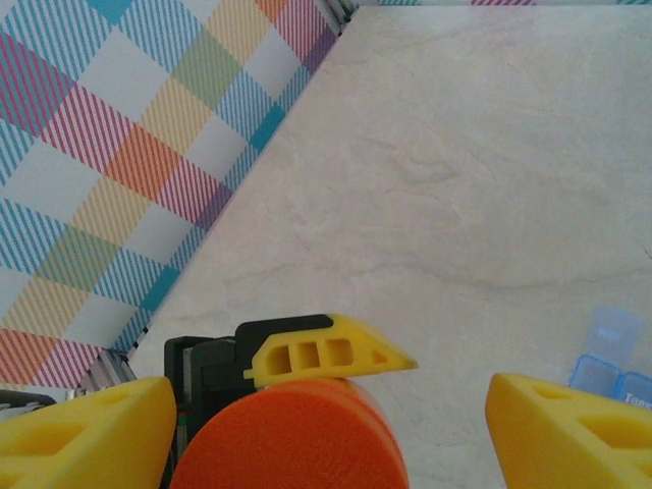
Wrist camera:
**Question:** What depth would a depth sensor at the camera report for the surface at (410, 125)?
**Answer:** About 51.4 cm.

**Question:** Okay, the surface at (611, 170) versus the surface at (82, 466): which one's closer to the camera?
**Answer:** The closer one is the surface at (82, 466).

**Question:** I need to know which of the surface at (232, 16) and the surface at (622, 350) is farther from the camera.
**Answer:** Farther: the surface at (232, 16)

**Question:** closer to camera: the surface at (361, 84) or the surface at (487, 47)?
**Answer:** It's the surface at (487, 47).

